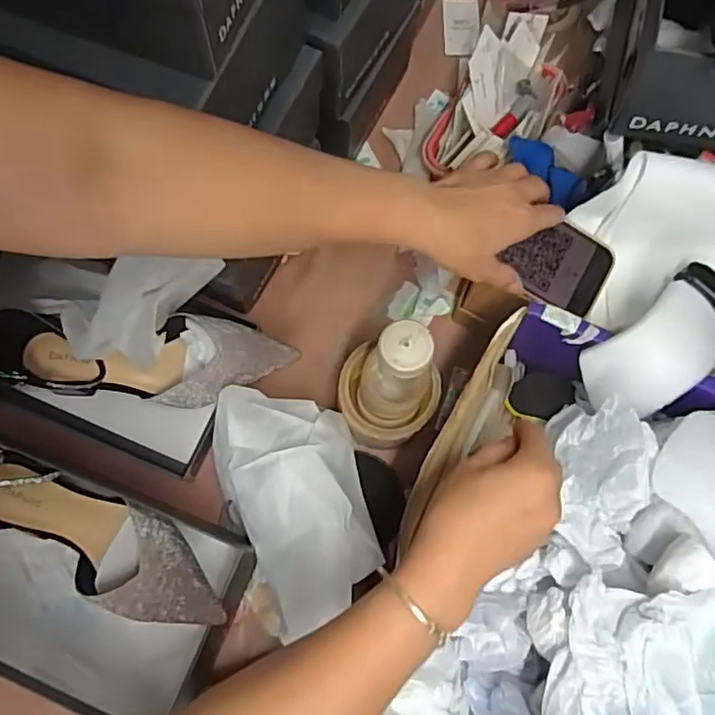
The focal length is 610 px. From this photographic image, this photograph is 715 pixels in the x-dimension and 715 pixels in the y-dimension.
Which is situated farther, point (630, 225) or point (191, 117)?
point (630, 225)

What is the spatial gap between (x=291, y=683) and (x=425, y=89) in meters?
0.628

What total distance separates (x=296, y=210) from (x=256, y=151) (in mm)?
40

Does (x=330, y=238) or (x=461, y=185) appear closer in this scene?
(x=330, y=238)

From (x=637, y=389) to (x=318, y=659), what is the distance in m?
0.309

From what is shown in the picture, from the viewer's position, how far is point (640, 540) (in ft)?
1.479

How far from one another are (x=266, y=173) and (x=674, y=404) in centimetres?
34.8

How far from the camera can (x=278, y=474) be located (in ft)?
1.605

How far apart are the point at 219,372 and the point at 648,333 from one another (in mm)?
343

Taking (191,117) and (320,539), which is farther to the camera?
(320,539)

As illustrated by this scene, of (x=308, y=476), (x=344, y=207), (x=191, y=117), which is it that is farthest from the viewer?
(x=308, y=476)

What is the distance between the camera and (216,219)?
351mm

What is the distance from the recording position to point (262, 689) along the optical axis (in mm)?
310

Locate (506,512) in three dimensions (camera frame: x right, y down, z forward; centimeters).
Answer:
(8.6, 9.0, 35.3)

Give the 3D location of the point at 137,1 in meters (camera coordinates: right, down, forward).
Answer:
(-0.111, -0.178, 0.316)

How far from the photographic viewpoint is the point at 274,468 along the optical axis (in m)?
0.489

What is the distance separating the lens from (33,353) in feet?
1.782

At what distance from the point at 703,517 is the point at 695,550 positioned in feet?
0.126

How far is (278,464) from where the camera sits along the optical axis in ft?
1.600

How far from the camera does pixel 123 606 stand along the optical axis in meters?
0.435

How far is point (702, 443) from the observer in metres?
0.440

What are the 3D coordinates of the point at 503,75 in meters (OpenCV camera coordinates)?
(0.140, -0.271, 0.612)

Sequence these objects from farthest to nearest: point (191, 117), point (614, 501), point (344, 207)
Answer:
point (614, 501), point (344, 207), point (191, 117)
